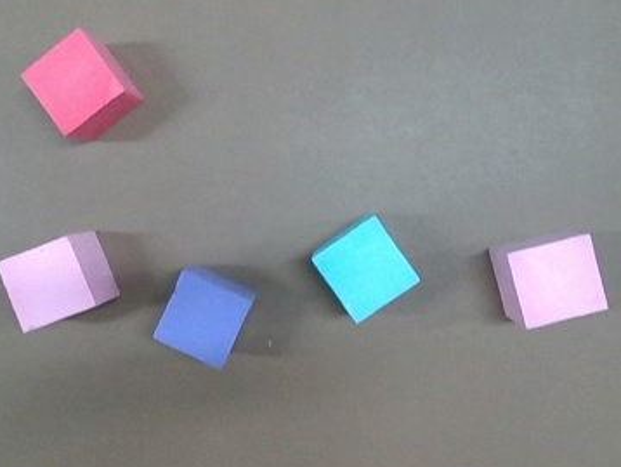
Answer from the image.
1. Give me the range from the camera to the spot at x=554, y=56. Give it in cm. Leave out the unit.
55.1
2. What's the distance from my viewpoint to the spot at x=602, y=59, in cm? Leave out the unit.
55.0
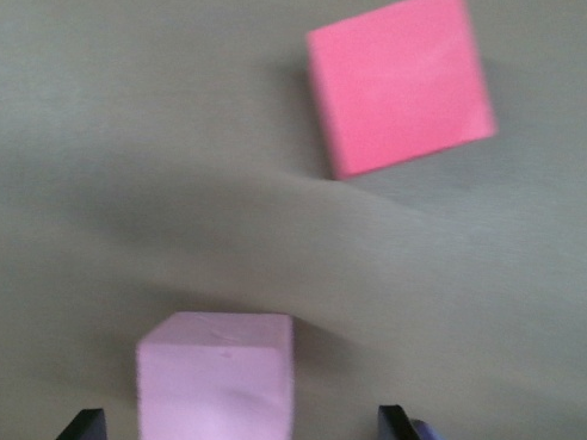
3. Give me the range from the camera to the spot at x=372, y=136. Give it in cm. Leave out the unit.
18.7
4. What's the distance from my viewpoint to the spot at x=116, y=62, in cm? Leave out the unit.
25.0
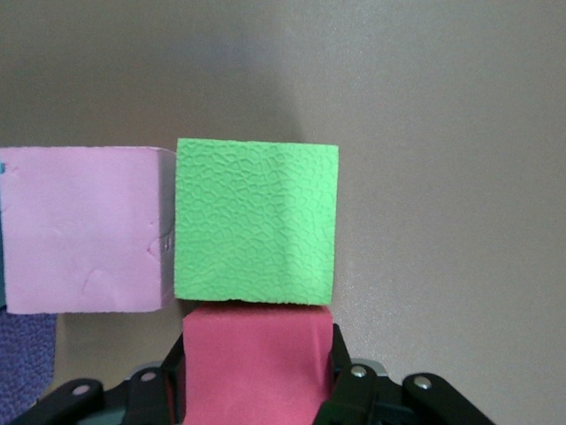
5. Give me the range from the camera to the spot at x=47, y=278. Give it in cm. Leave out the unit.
12.8
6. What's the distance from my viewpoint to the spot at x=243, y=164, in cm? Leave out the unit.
12.9
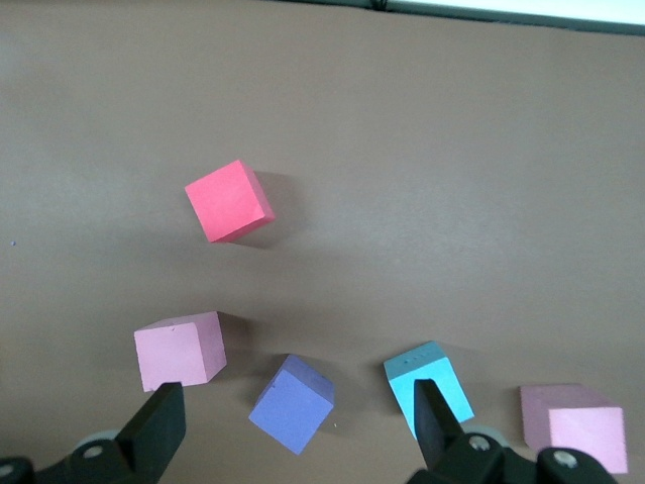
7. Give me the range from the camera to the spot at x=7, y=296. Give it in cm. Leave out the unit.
44.4
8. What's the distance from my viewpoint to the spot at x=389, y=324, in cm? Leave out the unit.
41.6
